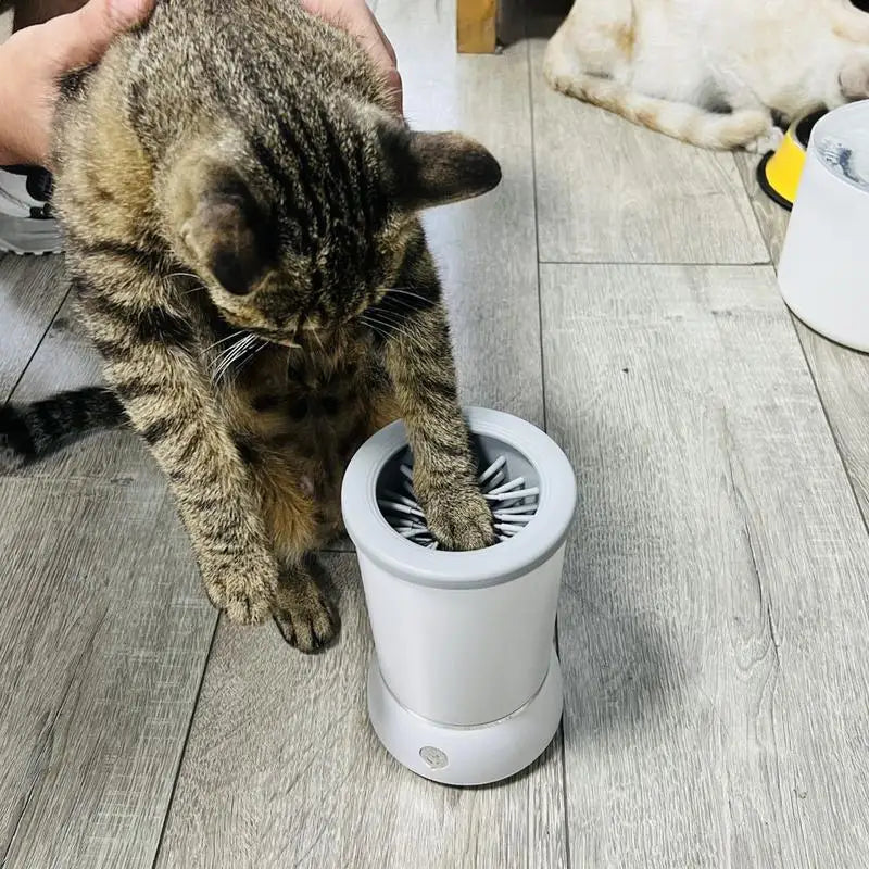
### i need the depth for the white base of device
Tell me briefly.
Around 0.682 meters.

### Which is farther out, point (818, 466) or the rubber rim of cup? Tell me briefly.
Probably point (818, 466).

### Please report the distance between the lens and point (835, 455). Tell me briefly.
0.841 meters.

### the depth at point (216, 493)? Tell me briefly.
Roughly 0.702 meters from the viewpoint.

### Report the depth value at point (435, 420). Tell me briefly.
Maybe 0.676 meters.

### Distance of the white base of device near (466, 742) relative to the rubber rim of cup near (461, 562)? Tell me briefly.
Estimated: 0.129 meters.

